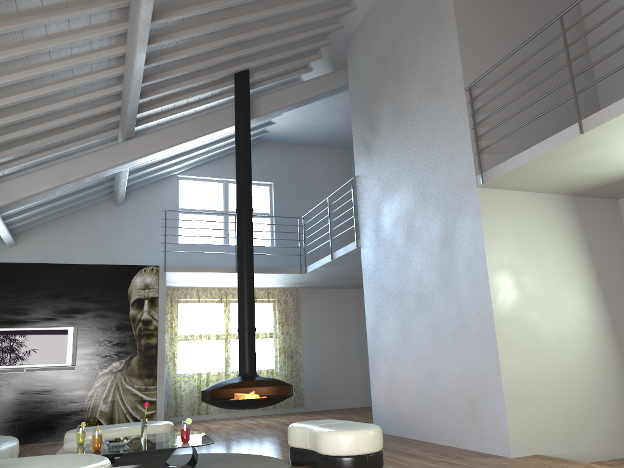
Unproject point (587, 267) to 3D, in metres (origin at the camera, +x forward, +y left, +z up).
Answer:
(5.60, -2.85, -0.34)

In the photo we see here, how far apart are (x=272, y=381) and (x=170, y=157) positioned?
204 inches

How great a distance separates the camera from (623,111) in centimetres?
384

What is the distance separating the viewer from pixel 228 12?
622 cm

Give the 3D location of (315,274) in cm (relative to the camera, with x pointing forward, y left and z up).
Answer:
(985, -6, -74)

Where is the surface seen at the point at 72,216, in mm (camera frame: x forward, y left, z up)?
(10172, 4513, 327)

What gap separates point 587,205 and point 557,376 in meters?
1.91

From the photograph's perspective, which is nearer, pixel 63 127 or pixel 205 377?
pixel 63 127

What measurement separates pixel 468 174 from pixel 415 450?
111 inches

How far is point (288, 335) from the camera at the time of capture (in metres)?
16.5

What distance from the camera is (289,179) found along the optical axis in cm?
1201

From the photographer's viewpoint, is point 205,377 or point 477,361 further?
point 205,377

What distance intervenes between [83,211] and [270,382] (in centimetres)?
542

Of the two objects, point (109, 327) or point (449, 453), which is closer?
point (449, 453)

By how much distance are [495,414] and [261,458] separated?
2.26 metres

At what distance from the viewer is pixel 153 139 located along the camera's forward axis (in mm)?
7704

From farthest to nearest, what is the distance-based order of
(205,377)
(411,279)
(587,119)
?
(205,377)
(411,279)
(587,119)

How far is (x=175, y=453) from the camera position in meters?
6.01

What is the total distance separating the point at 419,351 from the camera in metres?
6.16

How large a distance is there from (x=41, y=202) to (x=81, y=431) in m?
5.61

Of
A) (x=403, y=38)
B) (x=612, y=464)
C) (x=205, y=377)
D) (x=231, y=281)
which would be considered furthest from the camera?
(x=205, y=377)

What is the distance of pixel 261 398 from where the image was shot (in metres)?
6.51

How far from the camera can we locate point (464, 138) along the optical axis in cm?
555
